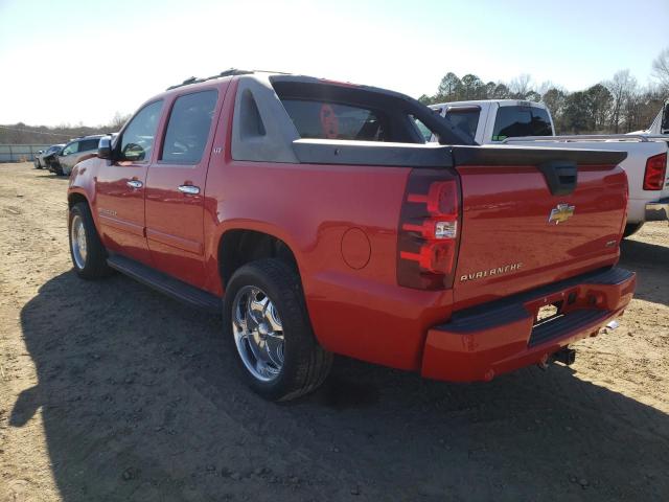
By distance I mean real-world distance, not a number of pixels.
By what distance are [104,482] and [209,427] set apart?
1.95 ft

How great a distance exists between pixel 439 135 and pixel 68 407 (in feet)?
11.3

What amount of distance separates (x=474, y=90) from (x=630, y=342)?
51.7 metres

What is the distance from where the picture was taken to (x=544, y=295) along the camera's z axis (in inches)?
98.5

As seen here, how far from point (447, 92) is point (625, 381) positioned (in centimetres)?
5222

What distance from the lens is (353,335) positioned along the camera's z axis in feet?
7.80

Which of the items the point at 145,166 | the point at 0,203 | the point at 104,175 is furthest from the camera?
the point at 0,203

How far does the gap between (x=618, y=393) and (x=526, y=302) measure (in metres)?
1.26

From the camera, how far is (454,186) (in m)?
2.03

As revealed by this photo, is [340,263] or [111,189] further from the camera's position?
[111,189]

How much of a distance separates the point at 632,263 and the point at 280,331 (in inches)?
214

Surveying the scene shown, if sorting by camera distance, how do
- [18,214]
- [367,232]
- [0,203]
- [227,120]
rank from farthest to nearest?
[0,203]
[18,214]
[227,120]
[367,232]

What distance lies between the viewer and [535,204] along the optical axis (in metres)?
2.36

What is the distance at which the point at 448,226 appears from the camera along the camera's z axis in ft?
6.70

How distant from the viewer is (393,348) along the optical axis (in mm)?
2242

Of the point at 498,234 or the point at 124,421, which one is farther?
the point at 124,421

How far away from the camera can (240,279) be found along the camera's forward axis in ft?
9.75

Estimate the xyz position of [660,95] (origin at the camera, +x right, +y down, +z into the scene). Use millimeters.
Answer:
(28707, -13685, 42750)

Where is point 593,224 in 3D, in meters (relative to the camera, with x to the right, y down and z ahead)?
(1.47, -0.15, 2.76)

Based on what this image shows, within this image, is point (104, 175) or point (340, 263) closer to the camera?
point (340, 263)

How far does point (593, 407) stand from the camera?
292 centimetres

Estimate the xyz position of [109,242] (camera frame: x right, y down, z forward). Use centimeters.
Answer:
(-230, -9, 494)

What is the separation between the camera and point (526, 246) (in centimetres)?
239
